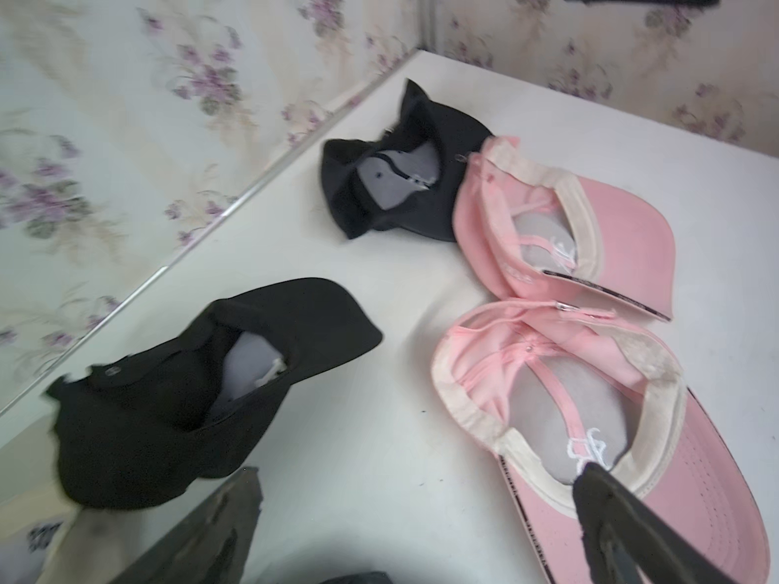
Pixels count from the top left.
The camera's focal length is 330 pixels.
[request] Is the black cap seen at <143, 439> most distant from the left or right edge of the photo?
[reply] right
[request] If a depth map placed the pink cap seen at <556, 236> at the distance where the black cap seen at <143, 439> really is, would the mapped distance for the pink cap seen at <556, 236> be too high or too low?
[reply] too low
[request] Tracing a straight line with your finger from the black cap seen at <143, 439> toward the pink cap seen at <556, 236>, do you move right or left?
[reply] right
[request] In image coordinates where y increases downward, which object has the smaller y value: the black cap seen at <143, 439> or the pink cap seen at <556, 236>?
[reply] the pink cap
